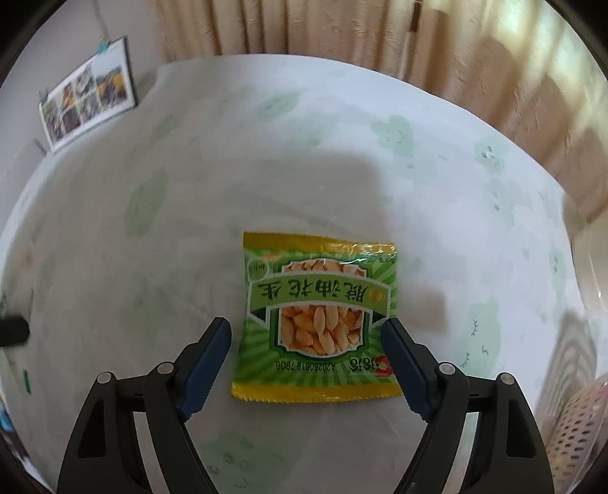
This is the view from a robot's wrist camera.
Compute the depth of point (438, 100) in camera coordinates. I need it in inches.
Around 7.2 in.

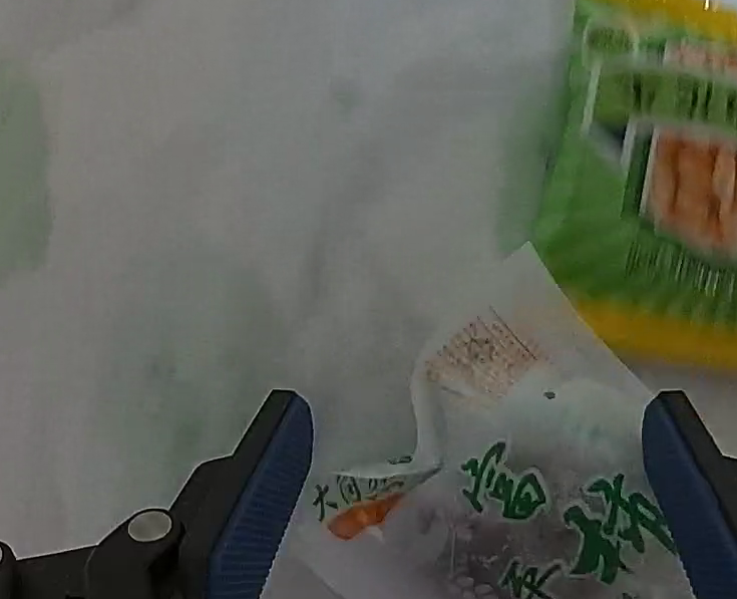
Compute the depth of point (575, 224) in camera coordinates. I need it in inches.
Around 4.9 in.

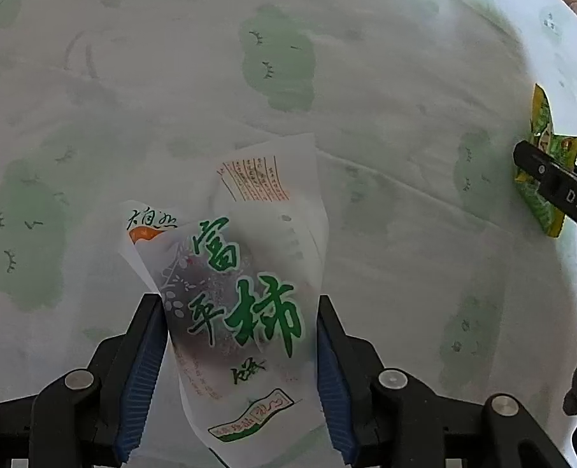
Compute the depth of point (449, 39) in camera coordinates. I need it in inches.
Around 10.1 in.

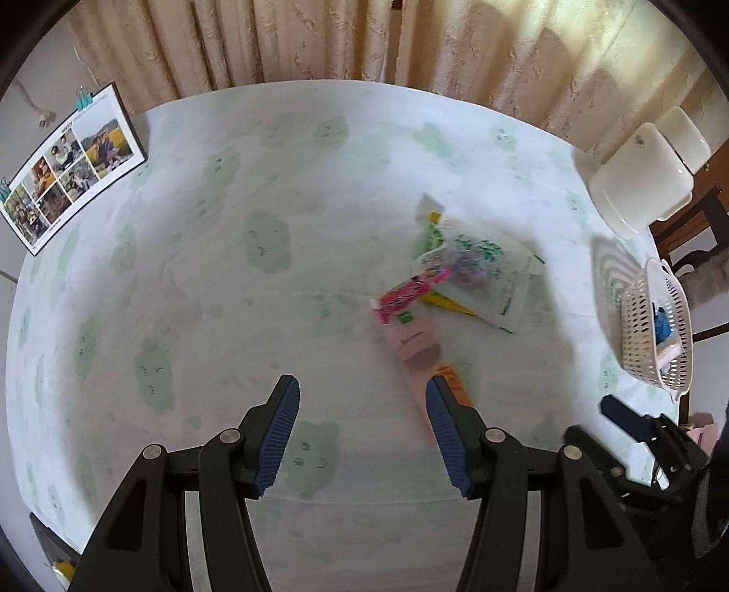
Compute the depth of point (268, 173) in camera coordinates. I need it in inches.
Around 10.4 in.

